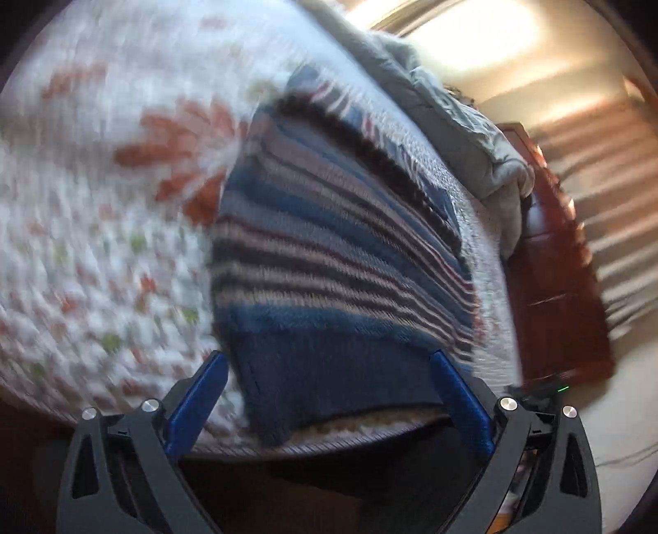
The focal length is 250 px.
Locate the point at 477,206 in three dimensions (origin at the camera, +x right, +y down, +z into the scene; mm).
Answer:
(640, -319, 922)

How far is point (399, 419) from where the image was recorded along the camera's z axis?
260 millimetres

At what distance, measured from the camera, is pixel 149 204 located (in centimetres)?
13.4

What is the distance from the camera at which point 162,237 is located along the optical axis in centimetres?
13.9

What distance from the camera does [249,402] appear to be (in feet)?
0.480

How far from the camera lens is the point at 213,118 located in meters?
0.183

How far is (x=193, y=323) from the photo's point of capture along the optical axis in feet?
0.461

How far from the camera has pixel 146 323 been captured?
11.8cm

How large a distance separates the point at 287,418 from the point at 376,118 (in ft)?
2.081

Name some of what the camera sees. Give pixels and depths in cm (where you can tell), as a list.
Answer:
- quilted bed (103,255)
- striped knit sweater (341,255): 24.2 cm

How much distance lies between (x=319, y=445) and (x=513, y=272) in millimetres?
1309

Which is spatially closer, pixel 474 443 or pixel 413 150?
pixel 474 443

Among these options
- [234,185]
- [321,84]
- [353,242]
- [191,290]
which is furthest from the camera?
[321,84]

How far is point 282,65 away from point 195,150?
0.304 metres

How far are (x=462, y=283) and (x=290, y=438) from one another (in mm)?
436

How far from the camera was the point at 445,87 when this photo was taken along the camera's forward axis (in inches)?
58.42

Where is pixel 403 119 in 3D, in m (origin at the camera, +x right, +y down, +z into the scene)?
(0.251, -0.544, 0.707)

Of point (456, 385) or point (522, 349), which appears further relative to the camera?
point (522, 349)
